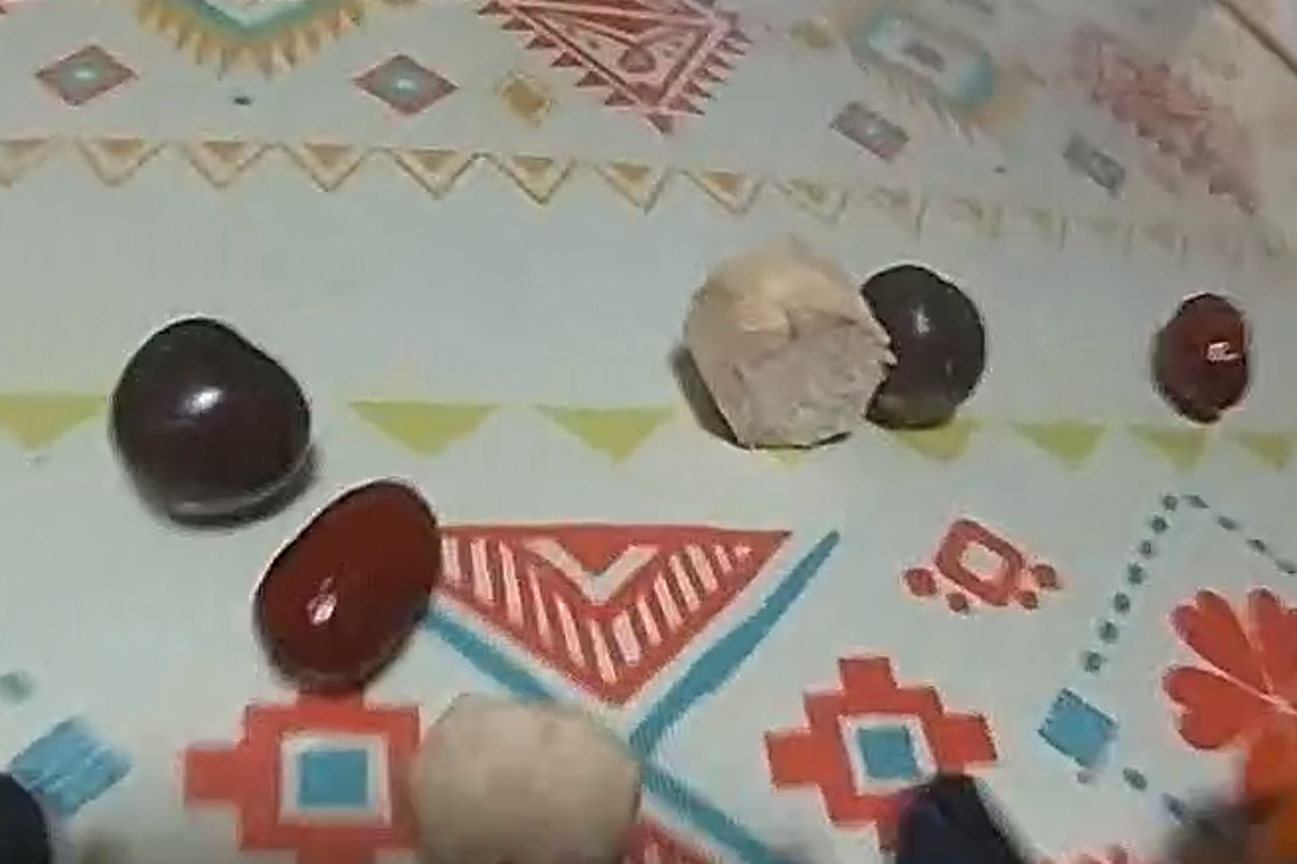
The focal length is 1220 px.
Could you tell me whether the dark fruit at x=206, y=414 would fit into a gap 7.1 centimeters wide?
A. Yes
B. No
A.
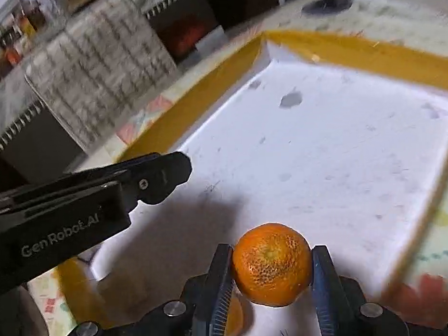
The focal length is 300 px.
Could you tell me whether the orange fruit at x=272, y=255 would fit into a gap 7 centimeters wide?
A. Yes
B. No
A.
